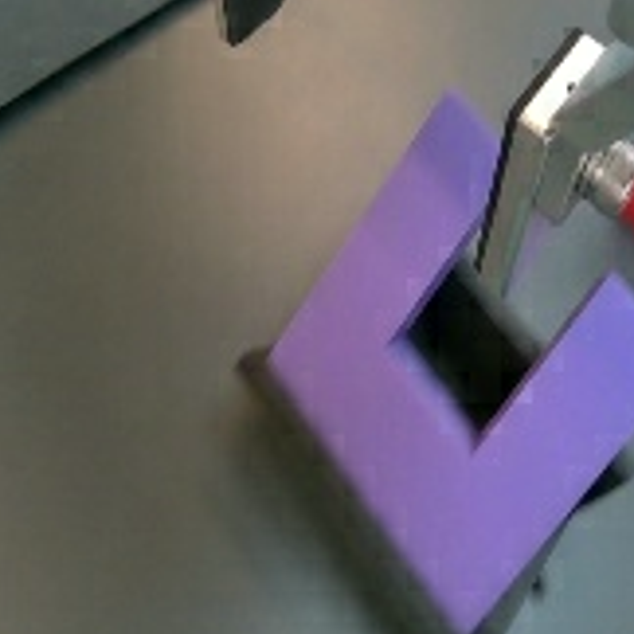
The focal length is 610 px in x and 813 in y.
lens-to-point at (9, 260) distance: 0.260 metres.
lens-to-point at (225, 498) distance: 0.243 metres.
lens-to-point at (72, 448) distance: 0.239 metres.
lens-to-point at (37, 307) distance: 0.255 metres.
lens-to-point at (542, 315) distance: 0.292 metres.
